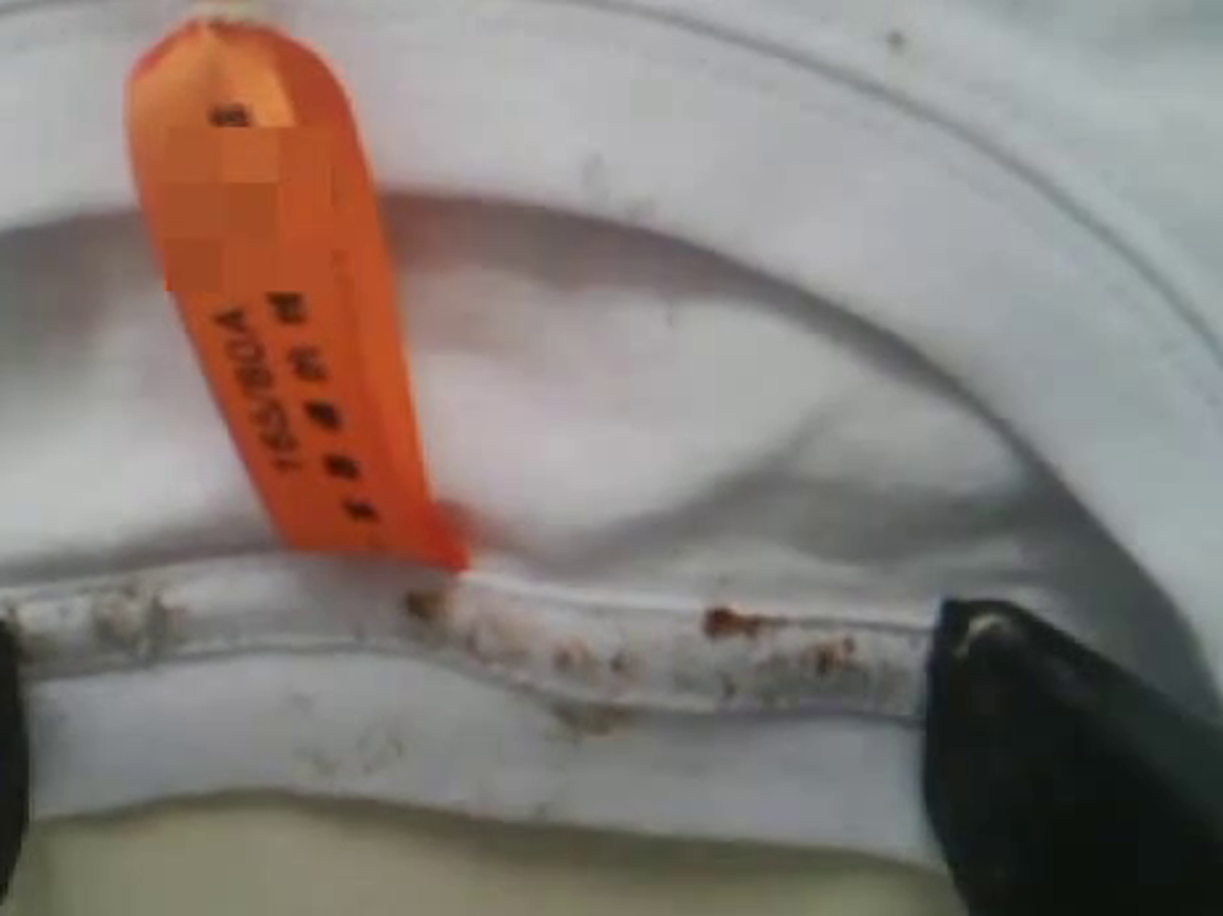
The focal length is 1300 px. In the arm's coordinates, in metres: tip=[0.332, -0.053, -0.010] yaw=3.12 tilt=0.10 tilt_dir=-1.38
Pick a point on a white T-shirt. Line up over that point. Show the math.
White T-shirt: at (835, 133)
Spot straight below the gripper: (474, 689)
Gap right in the picture ≈ 0.030 m
Gap up in the picture ≈ 0.052 m
Picture right, in the arm's axes = (cos(yaw), sin(yaw)) = (cos(3.12), sin(3.12)) = (-1.000, 0.022)
Picture up, in the arm's axes = (-sin(yaw), cos(yaw)) = (-0.022, -1.000)
Move = gap right × picture right + gap up × picture up = 0.030 × (-1.000, 0.022) + 0.052 × (-0.022, -1.000) = (-0.031, -0.051) m
New position = tip + move = (0.332, -0.053) + (-0.031, -0.051) = (0.301, -0.104) m
Length of the move = √((-0.031)² + (-0.051)²) = 0.060 m
Lined up before the move (within 0.02 m)? 0.060 ≥ 0.02, so no
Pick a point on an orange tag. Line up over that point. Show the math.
Orange tag: at (252, 173)
Spot straight below the gripper: (474, 689)
Gap right in the picture ≈ -0.016 m
Gap up in the picture ≈ 0.050 m
Picture right, in the arm's axes = (cos(yaw), sin(yaw)) = (cos(3.12), sin(3.12)) = (-1.000, 0.022)
Picture up, in the arm's axes = (-sin(yaw), cos(yaw)) = (-0.022, -1.000)
Move = gap right × picture right + gap up × picture up = -0.016 × (-1.000, 0.022) + 0.050 × (-0.022, -1.000) = (0.015, -0.050) m
New position = tip + move = (0.332, -0.053) + (0.015, -0.050) = (0.347, -0.103) m
Length of the move = √(0.015² + (-0.050)²) = 0.052 m
Lined up before the move (within 0.02 m)? 0.052 ≥ 0.02, so no
